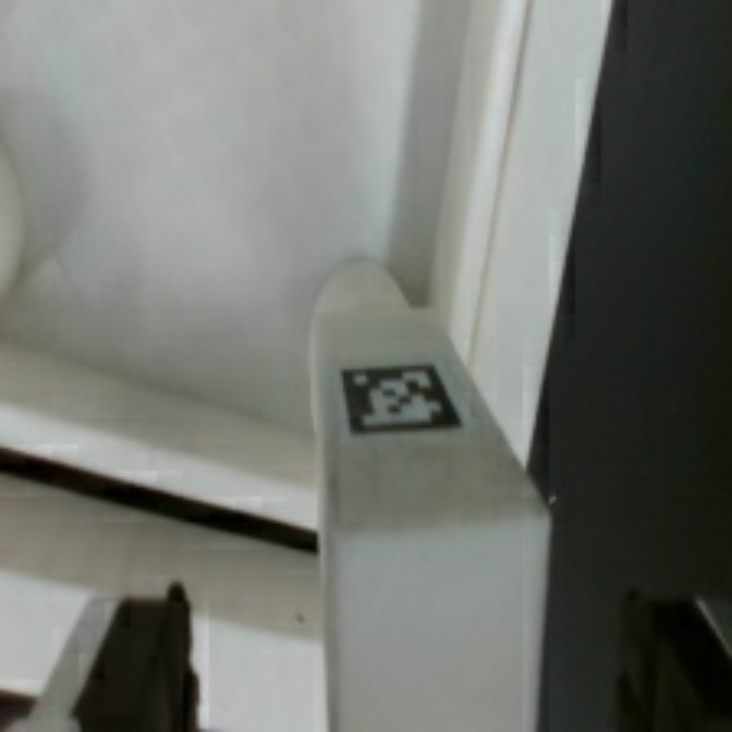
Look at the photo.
- How much farther than the small white tagged leg post near (410, 491) is point (40, 93) from the camera?
- 6.6cm
- I'm wondering how far the small white tagged leg post near (410, 491) is from point (246, 638).
- 8.9cm
- Depth estimate for point (246, 638), please.
- 14.6cm
- Find the distance between point (446, 66) and the camera.
- 15.4cm
- depth from camera for point (527, 210)
- 13.6cm
- What's nearer the camera in this picture, point (370, 66) or point (462, 383)?
- point (462, 383)
